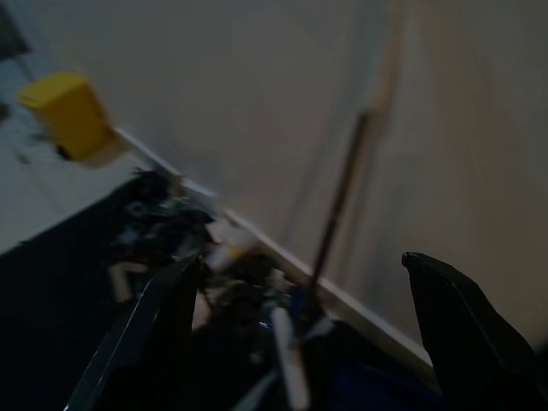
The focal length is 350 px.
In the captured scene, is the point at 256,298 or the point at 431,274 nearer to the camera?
the point at 431,274

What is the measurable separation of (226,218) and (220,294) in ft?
0.646

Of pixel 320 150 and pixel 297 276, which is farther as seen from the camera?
pixel 297 276

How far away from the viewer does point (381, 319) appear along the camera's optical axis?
66.3 cm

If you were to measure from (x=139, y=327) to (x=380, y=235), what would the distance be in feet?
1.524

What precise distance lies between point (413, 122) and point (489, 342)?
0.319 meters

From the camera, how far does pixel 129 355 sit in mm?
66

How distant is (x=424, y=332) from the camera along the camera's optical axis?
98mm

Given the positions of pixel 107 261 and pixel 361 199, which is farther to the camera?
pixel 107 261

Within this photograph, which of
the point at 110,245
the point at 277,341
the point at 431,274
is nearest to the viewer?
the point at 431,274

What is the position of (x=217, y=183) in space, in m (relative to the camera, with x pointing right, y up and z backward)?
(-0.136, 0.042, -0.841)

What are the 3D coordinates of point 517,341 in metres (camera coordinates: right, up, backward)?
(0.050, -0.029, -0.070)

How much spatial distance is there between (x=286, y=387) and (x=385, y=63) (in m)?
0.546

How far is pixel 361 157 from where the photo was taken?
0.433 metres

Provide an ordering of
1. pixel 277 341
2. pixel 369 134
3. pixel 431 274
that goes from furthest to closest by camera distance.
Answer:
pixel 277 341
pixel 369 134
pixel 431 274

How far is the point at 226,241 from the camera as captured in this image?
835 mm

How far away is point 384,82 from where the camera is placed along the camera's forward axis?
348 mm

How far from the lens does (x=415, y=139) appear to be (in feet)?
1.190

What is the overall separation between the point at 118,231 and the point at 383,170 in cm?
78.0

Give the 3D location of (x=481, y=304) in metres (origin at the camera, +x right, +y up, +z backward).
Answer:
(0.047, -0.024, -0.078)

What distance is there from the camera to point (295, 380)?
60.9 centimetres

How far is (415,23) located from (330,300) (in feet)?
1.916

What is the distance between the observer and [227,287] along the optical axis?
2.624 feet
